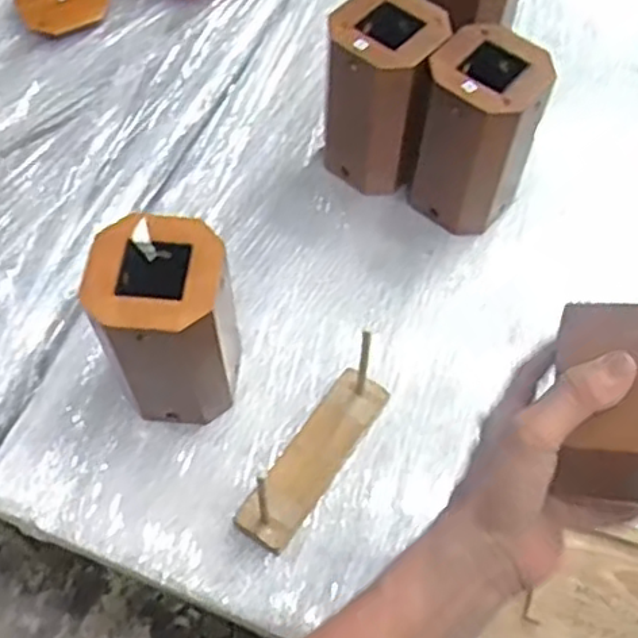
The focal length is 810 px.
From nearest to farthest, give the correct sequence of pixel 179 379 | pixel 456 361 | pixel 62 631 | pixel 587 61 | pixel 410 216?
pixel 179 379, pixel 456 361, pixel 410 216, pixel 587 61, pixel 62 631

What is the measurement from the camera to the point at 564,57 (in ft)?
3.306

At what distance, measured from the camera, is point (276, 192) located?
0.856 m

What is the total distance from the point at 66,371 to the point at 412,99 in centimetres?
39.9

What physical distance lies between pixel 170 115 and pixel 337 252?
0.251 metres

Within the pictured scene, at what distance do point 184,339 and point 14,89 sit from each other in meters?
0.475

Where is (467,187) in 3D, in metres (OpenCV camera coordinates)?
(0.140, -0.124, 0.768)

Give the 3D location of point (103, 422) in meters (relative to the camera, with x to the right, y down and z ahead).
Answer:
(-0.192, 0.092, 0.720)

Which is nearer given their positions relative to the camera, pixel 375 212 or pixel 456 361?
pixel 456 361

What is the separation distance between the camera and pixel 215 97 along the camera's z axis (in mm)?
917

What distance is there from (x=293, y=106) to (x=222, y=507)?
0.467 m

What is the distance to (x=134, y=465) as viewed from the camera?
0.703 m

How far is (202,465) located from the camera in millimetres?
702

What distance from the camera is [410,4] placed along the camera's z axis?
75.5 centimetres

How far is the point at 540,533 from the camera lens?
15.17 inches

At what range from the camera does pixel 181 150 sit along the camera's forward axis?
0.873 metres

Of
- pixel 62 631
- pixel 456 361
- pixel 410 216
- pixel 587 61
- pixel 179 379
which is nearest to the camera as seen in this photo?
pixel 179 379

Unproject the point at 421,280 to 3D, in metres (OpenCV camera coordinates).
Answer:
(0.100, -0.038, 0.795)

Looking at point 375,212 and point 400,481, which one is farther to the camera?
point 375,212

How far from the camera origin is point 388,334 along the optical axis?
2.481ft

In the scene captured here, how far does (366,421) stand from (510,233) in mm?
282

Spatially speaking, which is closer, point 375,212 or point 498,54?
point 498,54

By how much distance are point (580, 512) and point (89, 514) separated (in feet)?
1.397
